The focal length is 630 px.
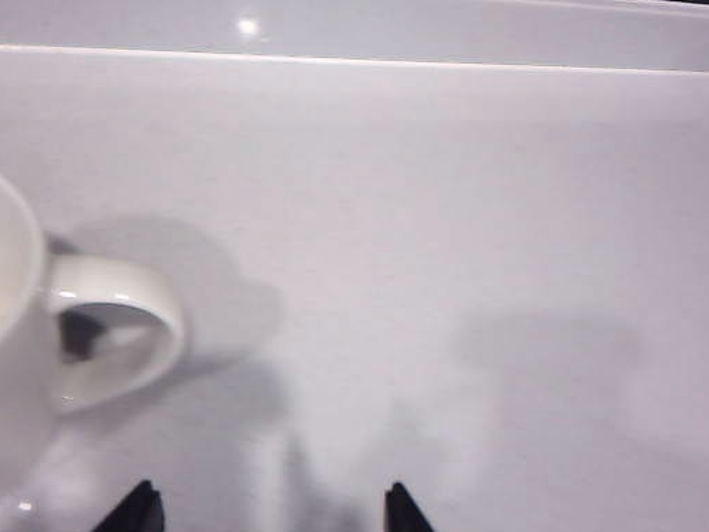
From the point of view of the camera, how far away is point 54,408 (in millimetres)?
209

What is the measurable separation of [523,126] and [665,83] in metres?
0.17

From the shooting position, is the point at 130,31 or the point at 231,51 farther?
the point at 231,51

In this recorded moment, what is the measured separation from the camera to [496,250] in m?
0.35

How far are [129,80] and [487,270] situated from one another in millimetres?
229

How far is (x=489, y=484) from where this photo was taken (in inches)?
10.13

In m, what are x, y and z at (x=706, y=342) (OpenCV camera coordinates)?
(0.187, 0.040, 0.342)

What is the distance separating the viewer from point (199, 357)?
26.0 cm

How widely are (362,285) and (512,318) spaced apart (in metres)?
0.08

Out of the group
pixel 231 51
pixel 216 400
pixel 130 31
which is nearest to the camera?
pixel 216 400

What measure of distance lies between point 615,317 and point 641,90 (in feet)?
0.84

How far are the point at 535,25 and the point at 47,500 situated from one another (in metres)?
0.42

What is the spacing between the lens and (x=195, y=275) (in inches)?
11.25

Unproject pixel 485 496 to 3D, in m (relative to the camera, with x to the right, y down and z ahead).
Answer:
(0.052, 0.092, 0.253)

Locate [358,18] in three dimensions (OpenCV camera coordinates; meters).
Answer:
(0.003, -0.159, 0.403)

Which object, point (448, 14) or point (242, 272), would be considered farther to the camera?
point (448, 14)

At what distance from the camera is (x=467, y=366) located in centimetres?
29.2

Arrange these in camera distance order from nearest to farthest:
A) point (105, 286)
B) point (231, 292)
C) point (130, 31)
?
1. point (105, 286)
2. point (231, 292)
3. point (130, 31)

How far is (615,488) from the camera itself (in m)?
0.27

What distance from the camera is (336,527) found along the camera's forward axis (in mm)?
231

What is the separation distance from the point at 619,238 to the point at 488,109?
0.408 ft

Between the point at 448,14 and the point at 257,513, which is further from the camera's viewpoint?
the point at 448,14

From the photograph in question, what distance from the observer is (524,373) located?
298 millimetres
